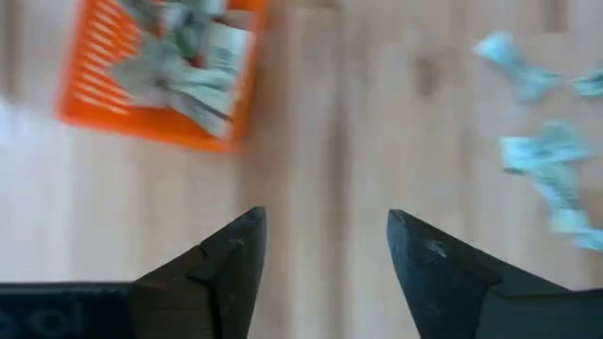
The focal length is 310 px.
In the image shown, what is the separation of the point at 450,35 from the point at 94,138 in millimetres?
302

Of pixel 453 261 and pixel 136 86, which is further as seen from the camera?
pixel 136 86

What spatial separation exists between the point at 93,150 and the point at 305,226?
7.10 inches

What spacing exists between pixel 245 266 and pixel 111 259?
211 mm

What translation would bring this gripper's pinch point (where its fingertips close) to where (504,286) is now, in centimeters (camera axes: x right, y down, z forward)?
(2.8, 0.3, -5.2)

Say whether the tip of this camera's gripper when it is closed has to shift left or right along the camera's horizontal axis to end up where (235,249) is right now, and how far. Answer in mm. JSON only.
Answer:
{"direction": "left", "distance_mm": 27}

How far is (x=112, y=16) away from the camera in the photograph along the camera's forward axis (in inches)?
8.42

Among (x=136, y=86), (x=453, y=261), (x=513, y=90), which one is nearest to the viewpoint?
(x=453, y=261)

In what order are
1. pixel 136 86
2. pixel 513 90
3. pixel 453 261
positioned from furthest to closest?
pixel 513 90
pixel 136 86
pixel 453 261

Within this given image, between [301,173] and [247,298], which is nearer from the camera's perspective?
[247,298]

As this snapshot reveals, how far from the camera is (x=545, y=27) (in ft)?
0.822

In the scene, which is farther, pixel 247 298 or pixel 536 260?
pixel 536 260

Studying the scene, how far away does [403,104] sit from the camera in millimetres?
246

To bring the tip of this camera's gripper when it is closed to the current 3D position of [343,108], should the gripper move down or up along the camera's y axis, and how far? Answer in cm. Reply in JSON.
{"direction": "up", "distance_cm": 7.0}

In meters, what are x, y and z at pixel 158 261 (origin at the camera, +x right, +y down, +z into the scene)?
(-0.113, 0.070, 0.237)

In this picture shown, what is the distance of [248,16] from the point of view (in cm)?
23.8

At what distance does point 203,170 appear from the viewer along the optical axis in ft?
0.793

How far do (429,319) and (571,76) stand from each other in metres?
0.276

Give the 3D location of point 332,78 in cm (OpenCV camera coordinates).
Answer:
(2.3, -7.6, 24.7)

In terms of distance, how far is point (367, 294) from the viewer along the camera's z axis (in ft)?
0.773

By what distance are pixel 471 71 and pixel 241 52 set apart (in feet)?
0.605

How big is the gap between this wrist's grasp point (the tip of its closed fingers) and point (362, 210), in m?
0.136

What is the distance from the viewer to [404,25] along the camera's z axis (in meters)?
0.251

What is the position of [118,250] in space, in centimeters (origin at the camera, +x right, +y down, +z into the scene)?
(-14.6, 6.2, 23.7)

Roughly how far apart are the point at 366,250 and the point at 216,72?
0.582 feet

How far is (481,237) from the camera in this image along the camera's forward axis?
238 mm

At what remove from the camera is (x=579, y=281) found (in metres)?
0.235
